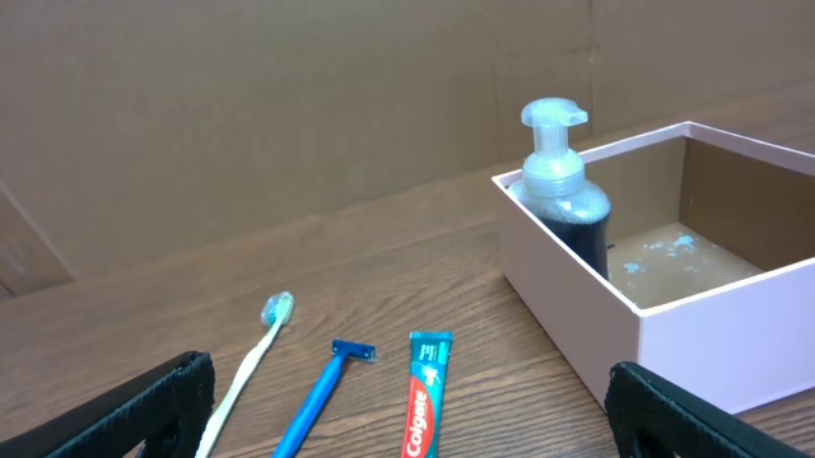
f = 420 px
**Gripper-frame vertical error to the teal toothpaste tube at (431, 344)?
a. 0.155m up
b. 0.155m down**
b.

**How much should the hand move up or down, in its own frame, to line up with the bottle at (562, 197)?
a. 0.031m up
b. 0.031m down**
b.

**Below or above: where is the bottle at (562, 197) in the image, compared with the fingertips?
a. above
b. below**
a.

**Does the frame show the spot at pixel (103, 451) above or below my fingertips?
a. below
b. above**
a.

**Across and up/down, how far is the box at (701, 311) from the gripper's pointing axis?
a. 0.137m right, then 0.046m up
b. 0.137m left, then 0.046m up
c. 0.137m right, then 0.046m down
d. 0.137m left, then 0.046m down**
c.

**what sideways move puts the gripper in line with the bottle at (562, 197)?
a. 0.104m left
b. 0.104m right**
b.

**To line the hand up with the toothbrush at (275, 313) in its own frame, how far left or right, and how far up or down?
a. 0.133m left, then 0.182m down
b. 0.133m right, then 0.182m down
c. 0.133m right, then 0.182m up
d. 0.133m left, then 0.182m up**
a.

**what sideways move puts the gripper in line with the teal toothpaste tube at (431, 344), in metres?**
0.018m right

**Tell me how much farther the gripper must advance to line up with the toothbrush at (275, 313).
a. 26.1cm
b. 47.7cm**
a.

